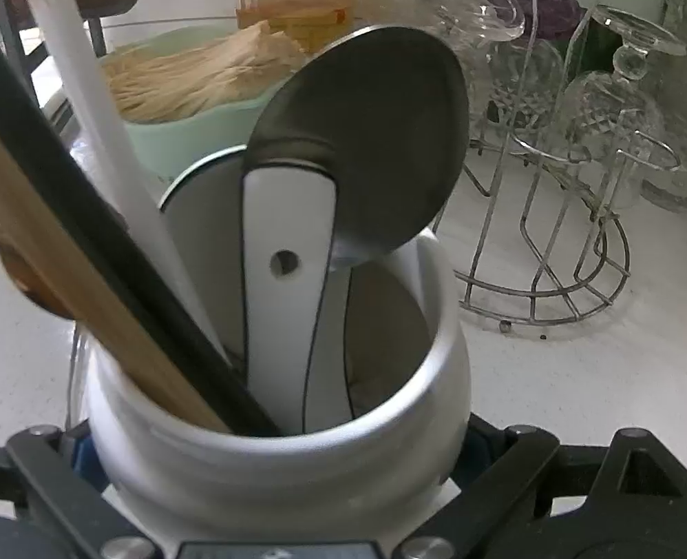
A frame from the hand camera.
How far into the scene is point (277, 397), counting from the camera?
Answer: 84 mm from the camera.
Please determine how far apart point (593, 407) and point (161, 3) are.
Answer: Somewhere around 471 mm.
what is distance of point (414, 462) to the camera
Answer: It's roughly 76 mm from the lens.
